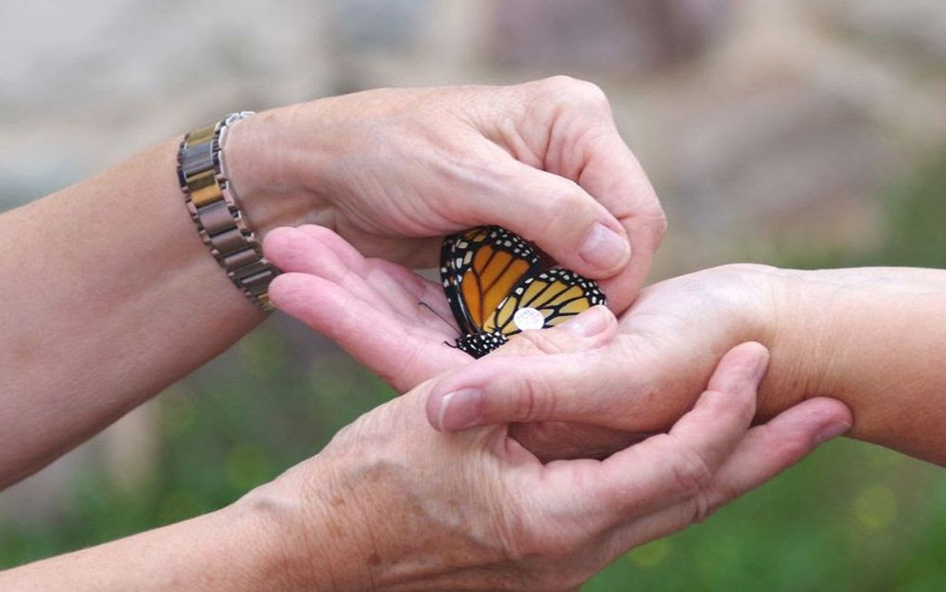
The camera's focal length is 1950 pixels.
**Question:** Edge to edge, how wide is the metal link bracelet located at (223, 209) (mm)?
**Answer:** 14 mm

